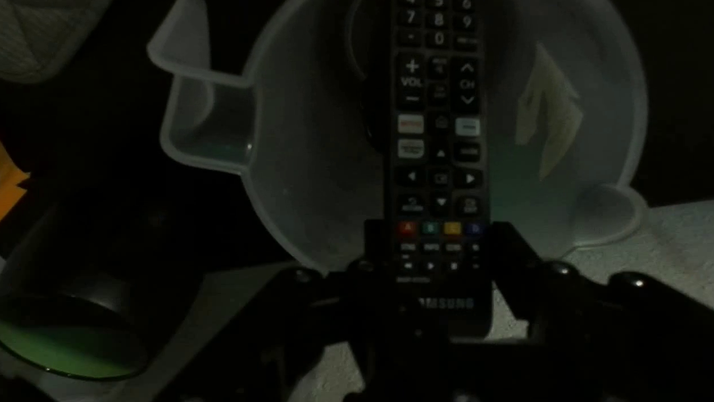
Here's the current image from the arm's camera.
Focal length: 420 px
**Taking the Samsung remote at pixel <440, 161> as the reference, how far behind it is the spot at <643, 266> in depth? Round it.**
11 cm

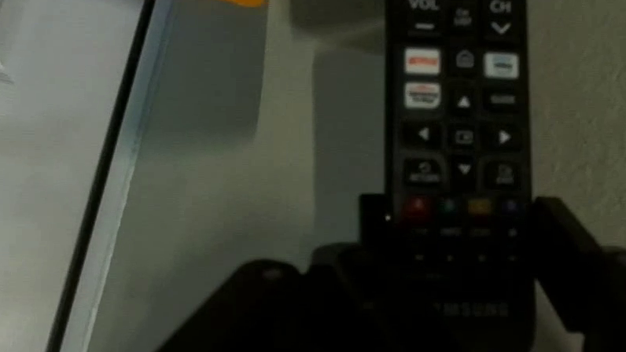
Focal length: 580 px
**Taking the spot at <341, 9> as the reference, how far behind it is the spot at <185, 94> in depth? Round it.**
20 cm

